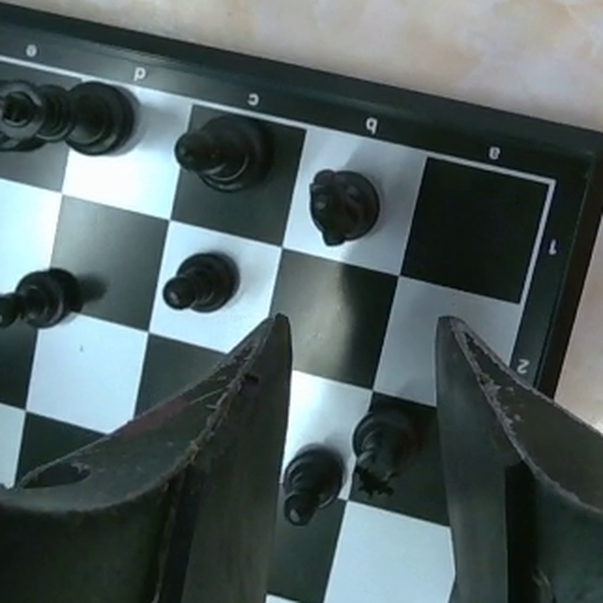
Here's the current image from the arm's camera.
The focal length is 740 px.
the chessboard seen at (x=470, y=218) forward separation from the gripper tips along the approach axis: 4.2 cm.
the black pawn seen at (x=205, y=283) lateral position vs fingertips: Left 4.1 cm.
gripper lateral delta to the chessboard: Right 2.6 cm.
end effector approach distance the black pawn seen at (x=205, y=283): 2.9 cm.
